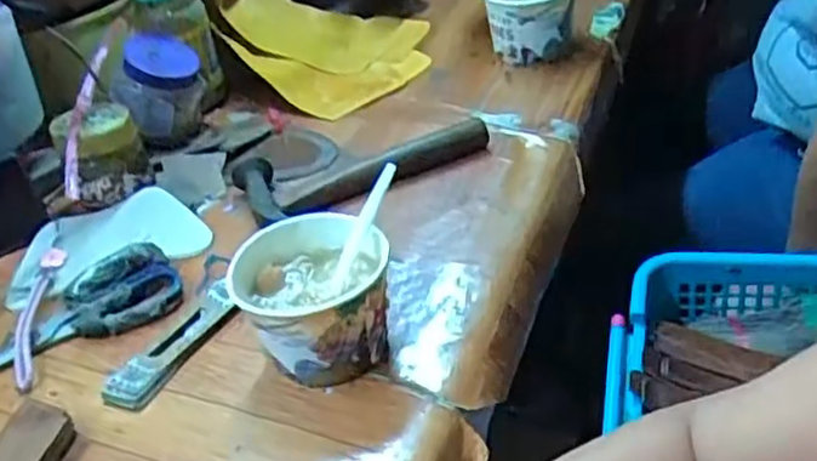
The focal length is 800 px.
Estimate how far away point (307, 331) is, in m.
0.480
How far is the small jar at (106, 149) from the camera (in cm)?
69.9
